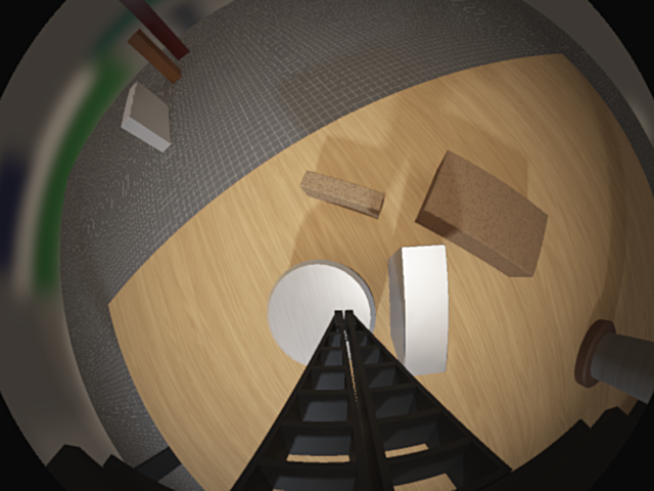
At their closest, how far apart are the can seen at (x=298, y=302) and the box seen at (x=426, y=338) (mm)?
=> about 13 millimetres
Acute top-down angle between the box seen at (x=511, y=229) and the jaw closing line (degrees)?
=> about 30°
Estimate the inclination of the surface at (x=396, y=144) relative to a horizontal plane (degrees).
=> about 0°
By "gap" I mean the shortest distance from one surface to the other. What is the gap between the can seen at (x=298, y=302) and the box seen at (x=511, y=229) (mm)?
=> about 67 millimetres
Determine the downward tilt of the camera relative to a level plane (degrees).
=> about 76°
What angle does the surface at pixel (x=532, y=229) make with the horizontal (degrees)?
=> about 0°
